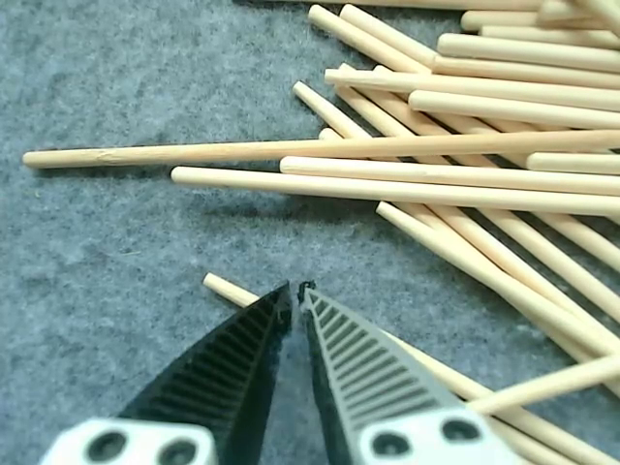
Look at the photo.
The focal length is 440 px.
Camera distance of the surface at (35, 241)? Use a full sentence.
The surface at (35, 241) is at a depth of 14.4 centimeters.
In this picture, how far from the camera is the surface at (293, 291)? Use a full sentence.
The surface at (293, 291) appears at a camera distance of 13.6 centimeters.
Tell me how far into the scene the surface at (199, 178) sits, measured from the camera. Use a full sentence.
The depth of the surface at (199, 178) is 12.9 centimeters.
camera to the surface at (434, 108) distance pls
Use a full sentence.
The range from the camera to the surface at (434, 108) is 12.6 centimeters.
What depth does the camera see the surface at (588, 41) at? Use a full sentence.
The picture puts the surface at (588, 41) at a depth of 12.5 centimeters.
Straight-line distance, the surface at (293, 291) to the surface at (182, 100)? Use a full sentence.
The straight-line distance between the surface at (293, 291) and the surface at (182, 100) is 7.2 centimeters.
